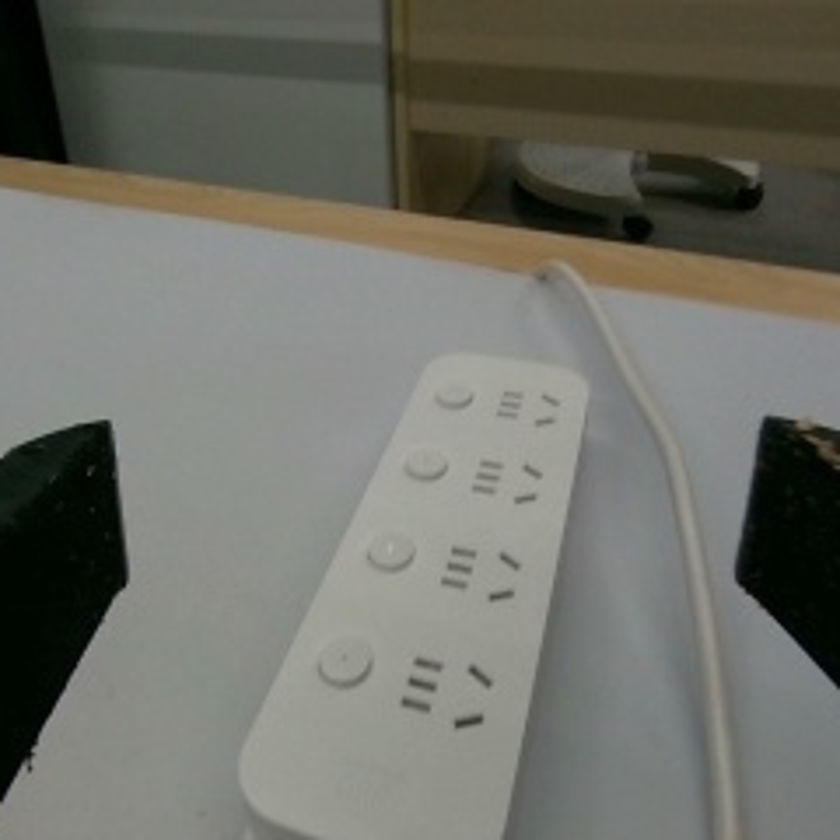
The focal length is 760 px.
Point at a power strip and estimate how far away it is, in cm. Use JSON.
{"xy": [390, 729], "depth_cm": 19.5}
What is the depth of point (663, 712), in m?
0.227
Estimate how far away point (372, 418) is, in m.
0.344
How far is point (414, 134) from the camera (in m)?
1.532
